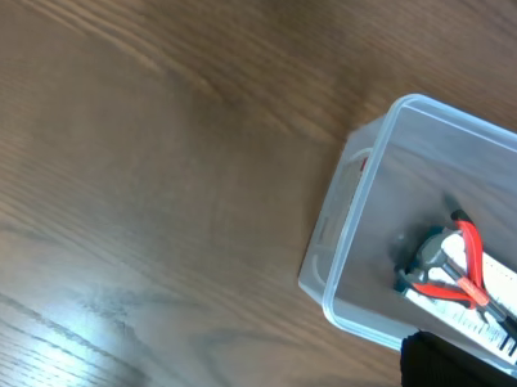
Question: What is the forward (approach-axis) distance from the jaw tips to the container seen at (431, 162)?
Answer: 32.1 cm

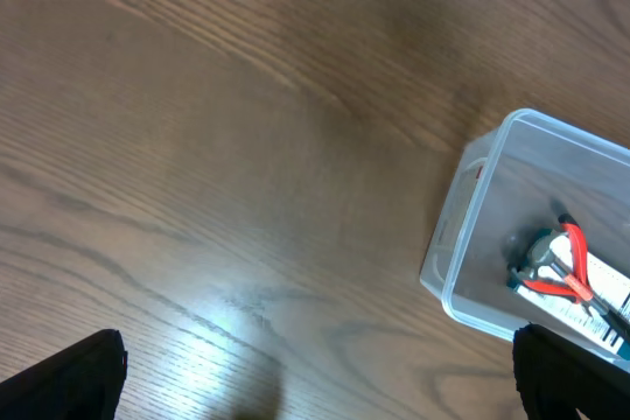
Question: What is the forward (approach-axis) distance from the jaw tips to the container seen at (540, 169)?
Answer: 32.1 cm

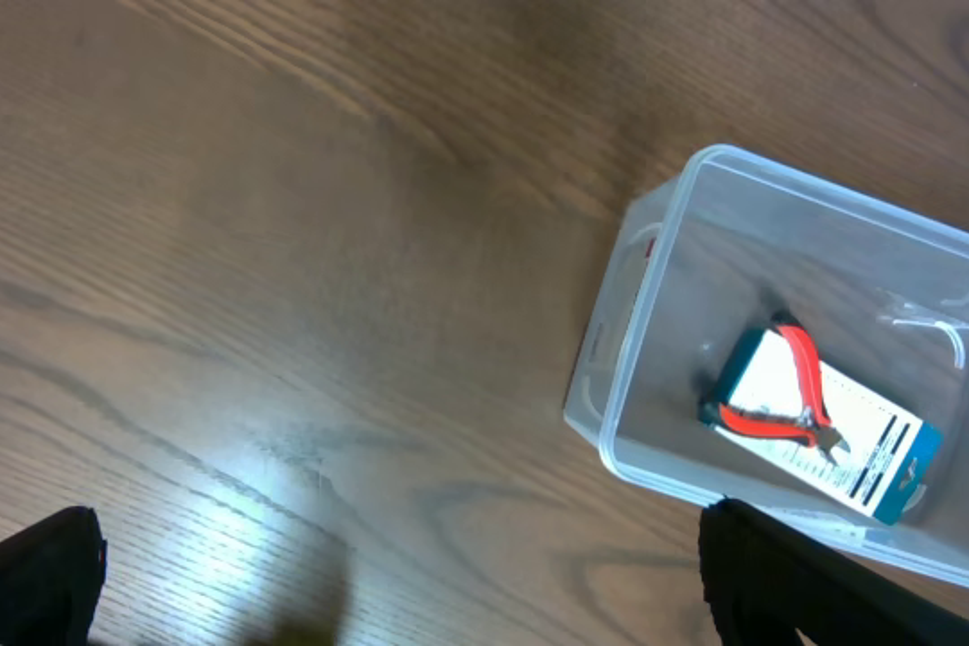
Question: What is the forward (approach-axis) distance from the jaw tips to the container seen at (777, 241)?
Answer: 31.6 cm

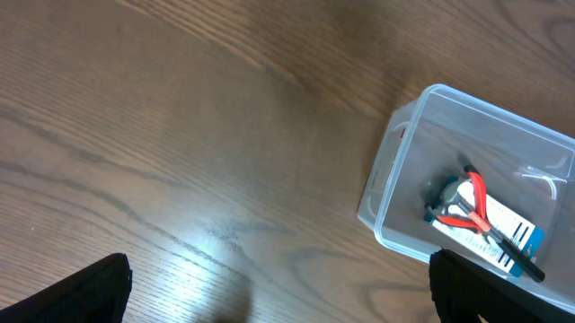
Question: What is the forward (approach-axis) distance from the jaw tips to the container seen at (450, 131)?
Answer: 32.2 cm

